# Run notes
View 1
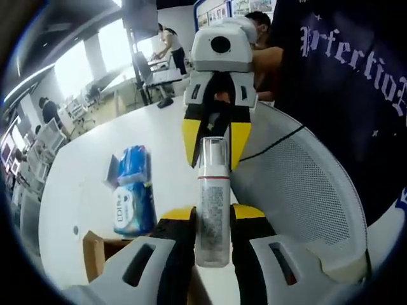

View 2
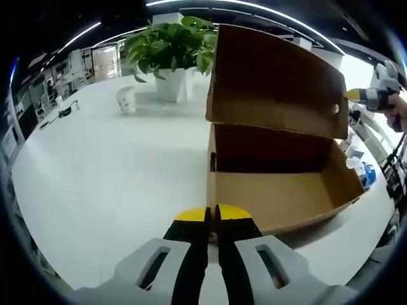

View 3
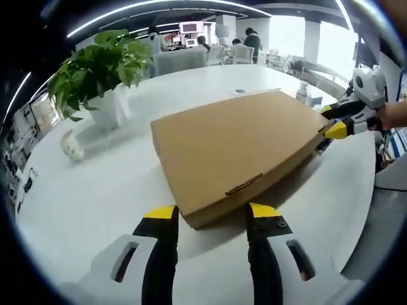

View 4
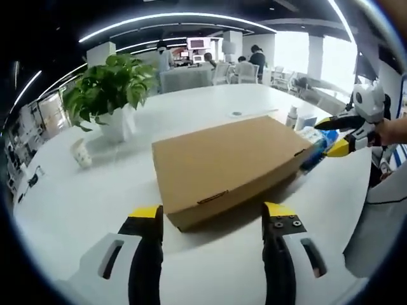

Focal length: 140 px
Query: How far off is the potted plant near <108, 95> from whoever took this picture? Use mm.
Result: approx. 294mm
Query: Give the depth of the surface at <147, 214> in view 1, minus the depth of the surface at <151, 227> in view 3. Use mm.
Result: 212mm
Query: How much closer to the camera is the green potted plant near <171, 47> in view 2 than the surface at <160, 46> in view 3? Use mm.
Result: 1586mm
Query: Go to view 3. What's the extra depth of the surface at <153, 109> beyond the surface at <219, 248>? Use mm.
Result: approx. 281mm
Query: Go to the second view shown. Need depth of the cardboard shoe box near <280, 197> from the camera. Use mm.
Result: approx. 207mm
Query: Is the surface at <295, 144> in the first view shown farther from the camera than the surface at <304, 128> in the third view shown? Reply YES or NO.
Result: YES
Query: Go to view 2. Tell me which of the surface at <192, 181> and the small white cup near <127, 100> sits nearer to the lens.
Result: the surface at <192, 181>
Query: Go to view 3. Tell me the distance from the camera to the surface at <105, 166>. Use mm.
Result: approx. 244mm
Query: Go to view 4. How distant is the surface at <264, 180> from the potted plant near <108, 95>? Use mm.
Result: approx. 444mm
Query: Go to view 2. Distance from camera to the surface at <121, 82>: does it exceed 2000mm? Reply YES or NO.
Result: NO
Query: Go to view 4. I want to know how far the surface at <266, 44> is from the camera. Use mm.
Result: approx. 4155mm
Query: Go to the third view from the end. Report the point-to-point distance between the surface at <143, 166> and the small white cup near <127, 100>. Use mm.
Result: approx. 253mm
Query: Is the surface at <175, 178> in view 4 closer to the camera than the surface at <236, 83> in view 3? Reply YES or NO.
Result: YES
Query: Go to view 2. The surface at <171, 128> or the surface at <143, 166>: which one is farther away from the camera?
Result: the surface at <171, 128>
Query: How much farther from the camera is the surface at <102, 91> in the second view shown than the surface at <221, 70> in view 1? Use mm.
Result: 455mm
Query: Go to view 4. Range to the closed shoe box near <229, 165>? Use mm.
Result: approx. 195mm
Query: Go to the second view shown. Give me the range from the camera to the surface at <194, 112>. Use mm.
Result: approx. 405mm
